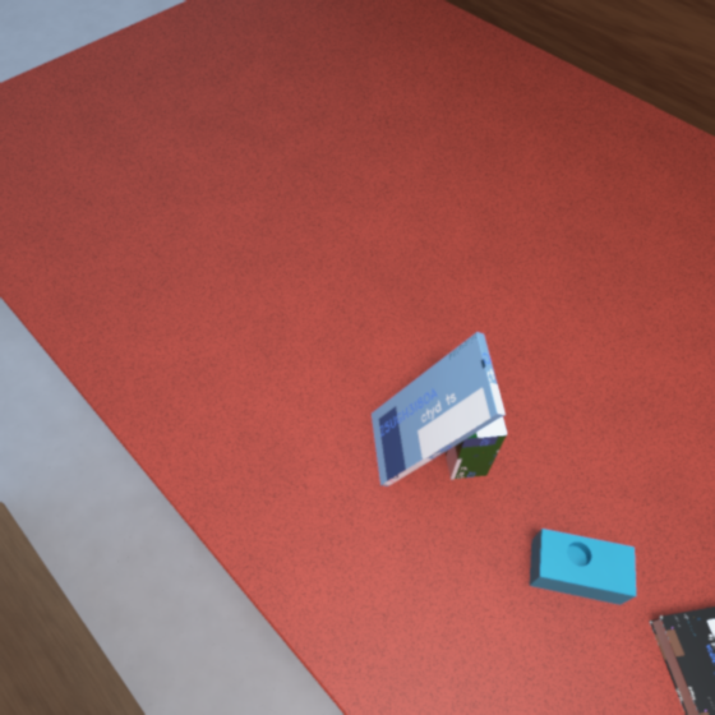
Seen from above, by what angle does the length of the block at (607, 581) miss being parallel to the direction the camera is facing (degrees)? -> 78 degrees
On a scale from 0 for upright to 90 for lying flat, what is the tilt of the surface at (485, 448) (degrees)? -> 0 degrees
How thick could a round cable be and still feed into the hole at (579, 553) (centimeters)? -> 2.0 centimeters
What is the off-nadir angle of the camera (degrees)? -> 32 degrees
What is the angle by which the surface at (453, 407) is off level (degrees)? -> 57 degrees
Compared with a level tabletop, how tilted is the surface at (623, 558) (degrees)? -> 0 degrees
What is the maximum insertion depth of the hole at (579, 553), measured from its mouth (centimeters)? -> 1.3 centimeters
